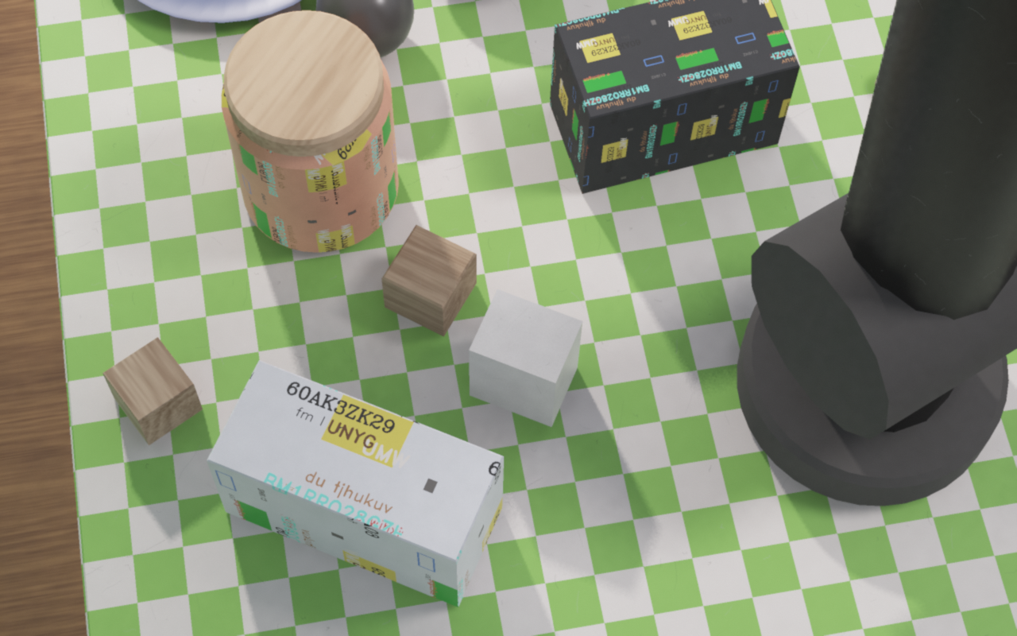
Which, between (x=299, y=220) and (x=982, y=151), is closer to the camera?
(x=982, y=151)

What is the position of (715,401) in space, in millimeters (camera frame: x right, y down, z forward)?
(112, 45, 989)

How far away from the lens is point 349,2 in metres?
1.033

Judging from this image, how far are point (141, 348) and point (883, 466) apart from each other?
1.276 ft

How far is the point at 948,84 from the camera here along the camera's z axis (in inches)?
27.06

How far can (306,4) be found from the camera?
1096 mm

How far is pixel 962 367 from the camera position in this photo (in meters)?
0.848

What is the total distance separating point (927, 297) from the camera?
813mm

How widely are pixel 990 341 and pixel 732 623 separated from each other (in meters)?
0.202

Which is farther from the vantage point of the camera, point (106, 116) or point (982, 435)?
point (106, 116)

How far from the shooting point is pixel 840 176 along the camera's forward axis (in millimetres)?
1050

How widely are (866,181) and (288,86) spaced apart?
0.310 meters

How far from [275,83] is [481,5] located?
205 millimetres

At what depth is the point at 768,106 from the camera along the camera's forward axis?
101.5 cm

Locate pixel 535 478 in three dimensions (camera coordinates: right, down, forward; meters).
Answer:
(0.014, 0.085, 0.969)

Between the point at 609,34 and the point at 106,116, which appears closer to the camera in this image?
the point at 609,34

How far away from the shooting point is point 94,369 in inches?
39.07
